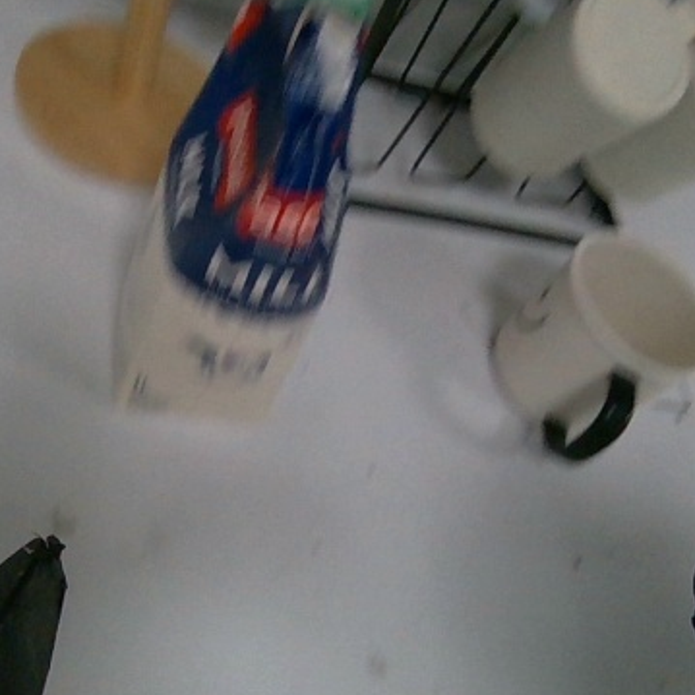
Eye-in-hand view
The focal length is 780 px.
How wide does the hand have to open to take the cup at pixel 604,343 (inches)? My estimate is 3.1 inches.
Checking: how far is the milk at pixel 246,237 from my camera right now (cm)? Roughly 24.3 centimeters from the viewpoint.
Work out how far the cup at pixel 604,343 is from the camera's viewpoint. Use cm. About 38.0 centimeters from the camera.
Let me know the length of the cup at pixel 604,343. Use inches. Roughly 4.7 inches at its longest.
